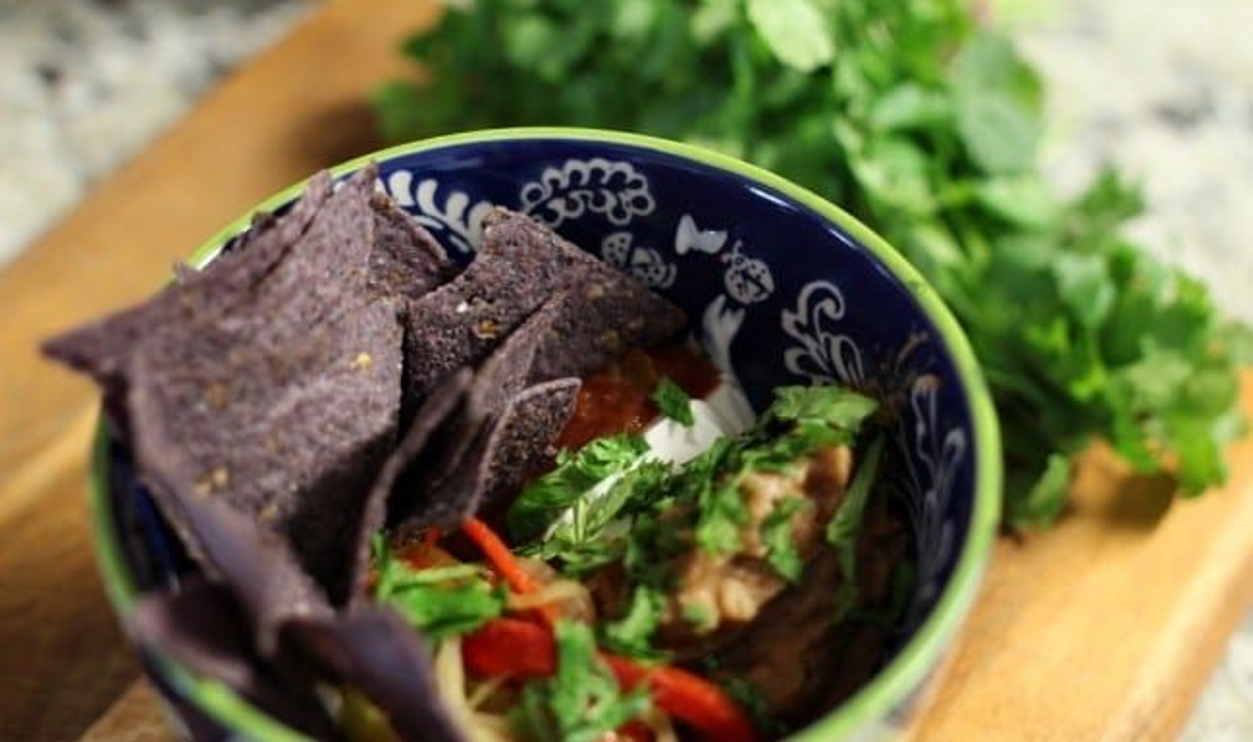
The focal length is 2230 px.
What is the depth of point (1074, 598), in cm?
46.5
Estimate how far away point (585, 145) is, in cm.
39.1
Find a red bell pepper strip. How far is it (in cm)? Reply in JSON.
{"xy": [504, 561], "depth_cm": 36.8}
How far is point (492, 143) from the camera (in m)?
0.393
